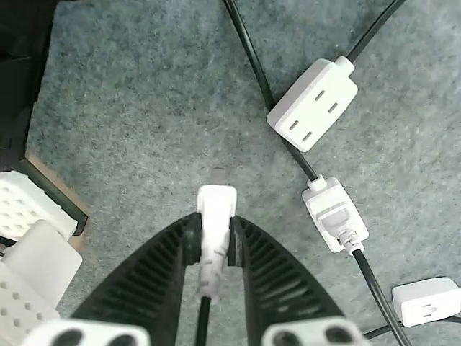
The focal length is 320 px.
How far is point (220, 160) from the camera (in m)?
0.222
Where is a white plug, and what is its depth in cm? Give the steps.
Position in the image: (431, 299)
Edges: (422, 280), (432, 321)
Span in the image = √((432 − 422)² + (321 − 280)²) = 42 px
Actual span ≈ 3.4 cm
Distance = focal length × actual span / span in the image = 320 × 3.4 / 42 = 25.9 cm
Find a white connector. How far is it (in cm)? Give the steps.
Position in the image: (318, 99)
Edges: (284, 138), (349, 61)
Span in the image = √((349 − 284)² + (138 − 61)²) = 101 px
Actual span ≈ 5.8 cm
Distance = focal length × actual span / span in the image = 320 × 5.8 / 101 = 18.4 cm
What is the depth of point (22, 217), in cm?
21.4
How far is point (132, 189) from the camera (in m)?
0.229
